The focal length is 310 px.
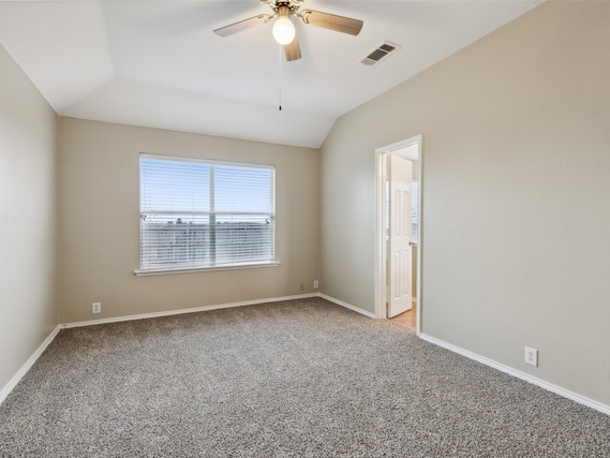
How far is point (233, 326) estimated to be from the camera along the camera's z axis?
3783 mm

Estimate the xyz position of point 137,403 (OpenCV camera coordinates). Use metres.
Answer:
(-1.14, 1.19, 2.17)

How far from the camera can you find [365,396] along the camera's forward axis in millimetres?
2225

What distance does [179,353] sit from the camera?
303cm

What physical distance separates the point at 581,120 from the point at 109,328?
4.84 metres

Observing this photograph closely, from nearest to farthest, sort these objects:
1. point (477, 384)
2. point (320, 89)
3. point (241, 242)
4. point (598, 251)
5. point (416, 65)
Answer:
point (598, 251), point (477, 384), point (416, 65), point (320, 89), point (241, 242)

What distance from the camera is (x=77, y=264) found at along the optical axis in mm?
3797

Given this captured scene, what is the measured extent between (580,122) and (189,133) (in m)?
4.17

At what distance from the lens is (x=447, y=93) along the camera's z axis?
3.00 meters

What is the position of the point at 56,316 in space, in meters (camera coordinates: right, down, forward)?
(-2.83, 1.00, 3.65)

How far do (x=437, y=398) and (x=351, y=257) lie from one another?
2.45 m

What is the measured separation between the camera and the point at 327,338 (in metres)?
3.37

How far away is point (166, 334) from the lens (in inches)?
140

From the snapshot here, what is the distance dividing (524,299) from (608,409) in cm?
78

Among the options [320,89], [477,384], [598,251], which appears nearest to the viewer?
[598,251]

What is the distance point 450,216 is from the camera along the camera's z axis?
3.02 m

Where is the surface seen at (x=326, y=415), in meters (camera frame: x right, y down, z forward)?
(0.14, 1.19, 2.01)

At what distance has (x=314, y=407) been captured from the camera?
210 centimetres

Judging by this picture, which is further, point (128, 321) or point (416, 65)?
point (128, 321)

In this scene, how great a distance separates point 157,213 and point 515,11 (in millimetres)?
4236

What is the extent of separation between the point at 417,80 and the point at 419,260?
1.91 m

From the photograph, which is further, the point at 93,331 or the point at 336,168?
the point at 336,168

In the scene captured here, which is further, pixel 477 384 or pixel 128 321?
pixel 128 321
